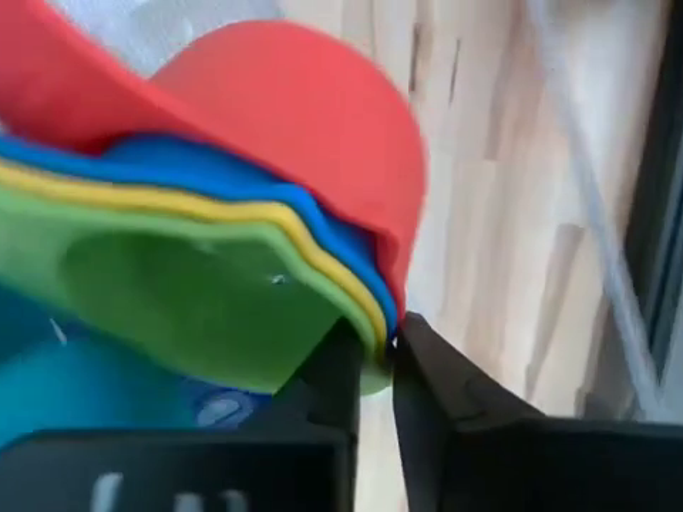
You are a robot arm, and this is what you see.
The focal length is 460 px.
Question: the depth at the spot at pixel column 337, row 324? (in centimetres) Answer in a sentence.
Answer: In this image, the depth of the spot at pixel column 337, row 324 is roughly 9.8 centimetres.

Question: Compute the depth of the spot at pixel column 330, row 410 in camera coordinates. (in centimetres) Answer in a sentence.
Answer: The spot at pixel column 330, row 410 has a depth from the camera of 6.4 centimetres.

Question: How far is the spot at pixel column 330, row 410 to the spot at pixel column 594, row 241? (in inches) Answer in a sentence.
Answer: Between the spot at pixel column 330, row 410 and the spot at pixel column 594, row 241, the distance is 9.6 inches.

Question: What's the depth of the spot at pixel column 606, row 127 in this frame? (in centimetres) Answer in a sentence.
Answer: The spot at pixel column 606, row 127 sits 25.5 centimetres from the camera.

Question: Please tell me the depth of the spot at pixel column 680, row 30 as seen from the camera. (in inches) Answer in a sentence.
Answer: The camera is separated from the spot at pixel column 680, row 30 by 10.0 inches.

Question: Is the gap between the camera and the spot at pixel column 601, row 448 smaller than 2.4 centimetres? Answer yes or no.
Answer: no

